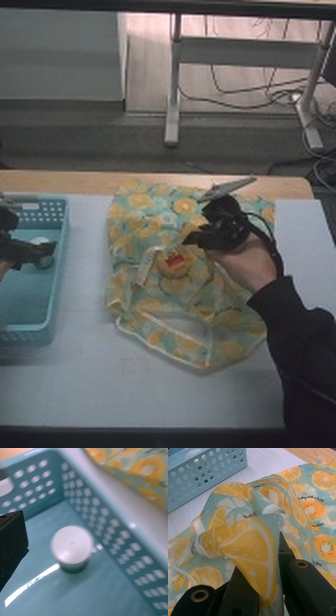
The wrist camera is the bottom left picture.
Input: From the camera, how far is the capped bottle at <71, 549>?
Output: roughly 5.9in
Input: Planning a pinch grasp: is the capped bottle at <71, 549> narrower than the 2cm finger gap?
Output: no
